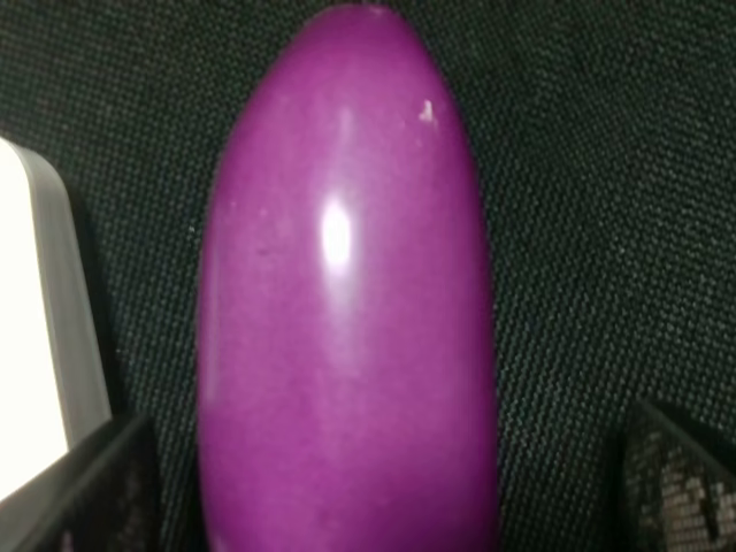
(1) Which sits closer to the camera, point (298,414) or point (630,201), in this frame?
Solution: Should be point (298,414).
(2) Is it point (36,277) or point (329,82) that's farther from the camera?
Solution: I'd go with point (36,277).
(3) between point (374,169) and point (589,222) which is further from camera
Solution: It's point (589,222).
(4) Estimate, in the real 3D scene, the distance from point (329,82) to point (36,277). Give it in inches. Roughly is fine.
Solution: Close to 2 inches.
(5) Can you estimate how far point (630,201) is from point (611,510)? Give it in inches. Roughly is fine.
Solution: Estimated: 2 inches.
